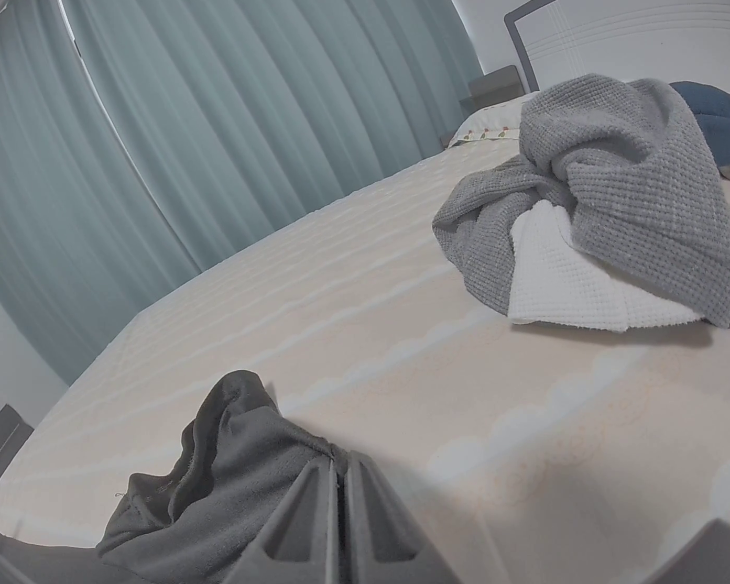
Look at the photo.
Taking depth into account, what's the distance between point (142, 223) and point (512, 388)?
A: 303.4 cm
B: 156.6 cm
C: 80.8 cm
B
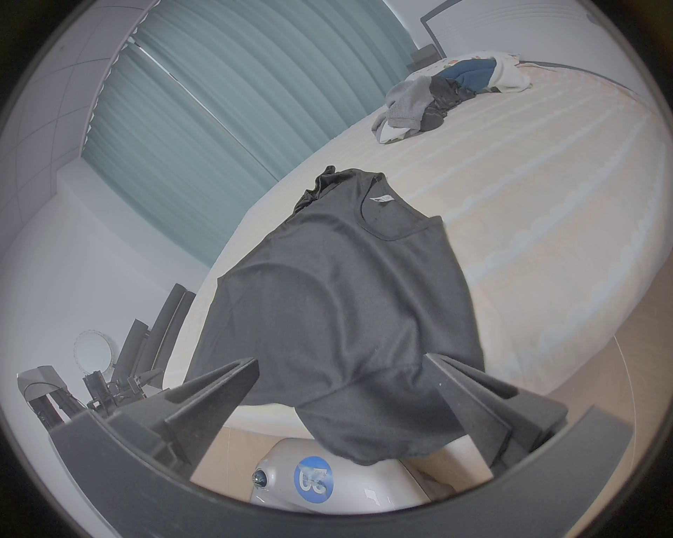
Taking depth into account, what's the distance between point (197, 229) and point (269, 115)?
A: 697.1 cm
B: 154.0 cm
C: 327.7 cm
B
